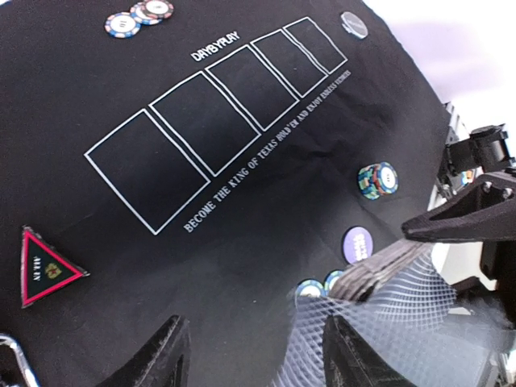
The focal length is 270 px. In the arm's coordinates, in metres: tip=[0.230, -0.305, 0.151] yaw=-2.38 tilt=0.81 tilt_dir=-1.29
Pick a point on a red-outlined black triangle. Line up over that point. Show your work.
Red-outlined black triangle: at (29, 237)
Spot straight below the gripper: (184, 288)
Gap right in the image ≈ -0.134 m
Gap up in the image ≈ 0.033 m
Image right, in the arm's axes = (cos(yaw), sin(yaw)) = (cos(-2.38), sin(-2.38)) = (-0.724, -0.690)
Image up, in the arm's axes = (-sin(yaw), cos(yaw)) = (0.690, -0.724)
Move = gap right · image right + gap up · image up = -0.134 · (-0.724, -0.690) + 0.033 · (0.690, -0.724) = (0.120, 0.069) m
Target = tip + move = (0.230, -0.305) + (0.120, 0.069) = (0.350, -0.236) m
Distance to move = √(0.120² + 0.069²) = 0.138 m
Lined up to begin with (within 0.02 m)? 0.138 ≥ 0.02, so no
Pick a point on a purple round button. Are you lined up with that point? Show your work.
Purple round button: at (357, 243)
Spot straight below the gripper: (184, 288)
Gap right in the image ≈ 0.200 m
Gap up in the image ≈ 0.042 m
Image right, in the arm's axes = (cos(yaw), sin(yaw)) = (cos(-2.38), sin(-2.38)) = (-0.724, -0.690)
Image up, in the arm's axes = (-sin(yaw), cos(yaw)) = (0.690, -0.724)
Move = gap right · image right + gap up · image up = 0.200 · (-0.724, -0.690) + 0.042 · (0.690, -0.724) = (-0.116, -0.168) m
Target = tip + move = (0.230, -0.305) + (-0.116, -0.168) = (0.114, -0.473) m
Distance to move = √((-0.116)² + (-0.168)²) = 0.204 m
Lined up (within 0.02 m)? 0.204 ≥ 0.02, so no
